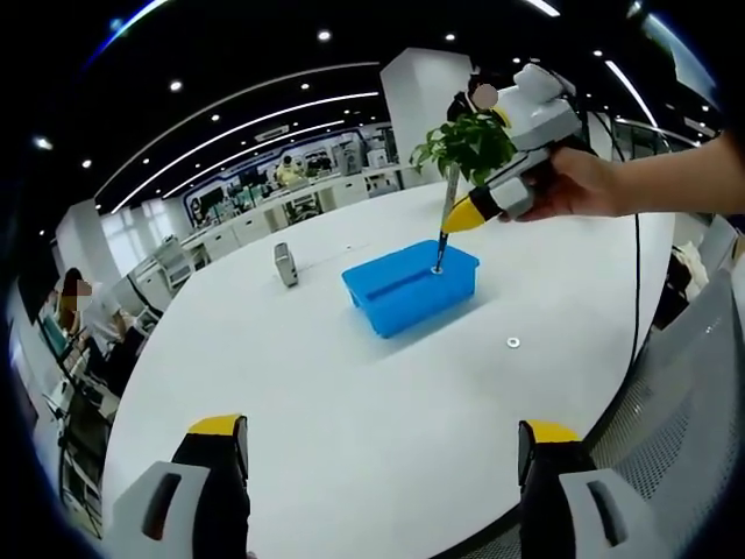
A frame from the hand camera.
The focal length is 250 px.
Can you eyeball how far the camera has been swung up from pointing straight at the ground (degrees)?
62°.

